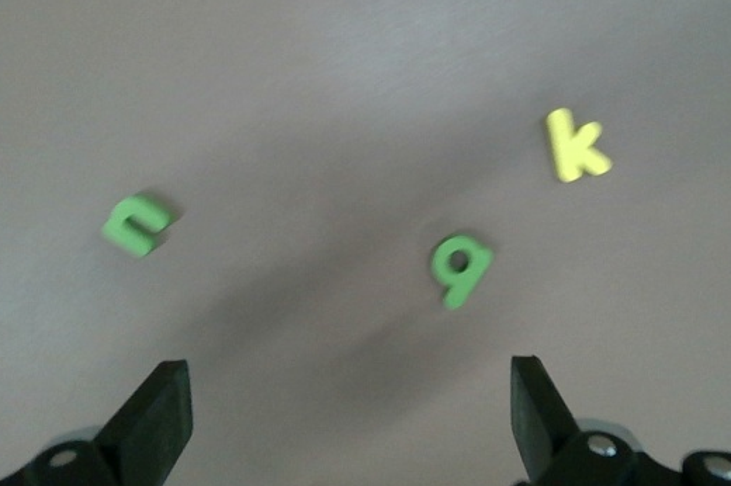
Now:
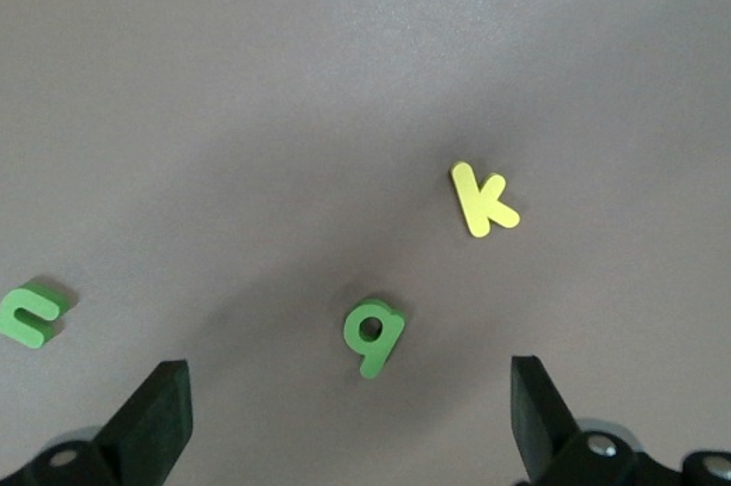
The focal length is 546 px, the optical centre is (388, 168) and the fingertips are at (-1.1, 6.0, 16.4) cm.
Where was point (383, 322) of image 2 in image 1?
[470, 256]
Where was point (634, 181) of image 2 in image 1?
[720, 139]
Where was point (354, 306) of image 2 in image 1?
[443, 240]
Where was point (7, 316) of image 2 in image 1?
[117, 224]
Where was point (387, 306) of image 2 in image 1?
[475, 242]
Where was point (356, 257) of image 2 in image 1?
[449, 193]
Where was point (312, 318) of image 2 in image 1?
[402, 248]
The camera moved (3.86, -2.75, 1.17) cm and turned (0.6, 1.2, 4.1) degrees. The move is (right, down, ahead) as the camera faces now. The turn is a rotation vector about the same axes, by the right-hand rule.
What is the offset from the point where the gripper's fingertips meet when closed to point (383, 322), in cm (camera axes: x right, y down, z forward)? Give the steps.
Same point in image 1: (470, 256)
Lens distortion: small
With the camera's turn undone = (470, 256) rotated by (-0.6, -1.2, -4.1) degrees = (465, 256)
Parallax in x = 465 - 383 = 82 px
Pixels from centre = 465 - 388 = 77 px
Depth = (focal length * move right - pixels from centre * move ahead) / parallax = (546 * 3.86 - 77 * 1.17) / 82 = (2107.56 - 90.09) / 82 = 2017.47 / 82 = 24.6 cm
Right of the camera = (x - centre x) * depth / focal length = (383 - 388) * 24.6 / 546 = -0.2 cm
Down from the camera = (y - centre y) * depth / focal length = (322 - 168) * 24.6 / 546 = 6.9 cm
Offset = (right, down, depth) - fingertips = (-0.2, 6.9, 24.6) - (-1.1, 6.0, 16.4) = (0.9, 0.9, 8.2) cm
Between the fingers? no
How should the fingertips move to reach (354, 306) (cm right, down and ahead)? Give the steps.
Same point in image 1: (443, 240)
Lens distortion: small
With the camera's turn undone = (443, 240) rotated by (-0.6, -1.2, -4.1) degrees = (437, 242)
Parallax in x = 437 - 354 = 83 px
Pixels from centre = 437 - 388 = 49 px
Depth = (focal length * move right - pixels from centre * move ahead) / parallax = (546 * 3.86 - 49 * 1.17) / 83 = (2107.56 - 57.33) / 83 = 2050.23 / 83 = 24.7 cm
Right of the camera = (x - centre x) * depth / focal length = (354 - 388) * 24.7 / 546 = -1.5 cm
Down from the camera = (y - centre y) * depth / focal length = (306 - 168) * 24.7 / 546 = 6.2 cm
Offset = (right, down, depth) - fingertips = (-1.5, 6.2, 24.7) - (-1.1, 6.0, 16.4) = (-0.4, 0.2, 8.3) cm
Between the fingers? no
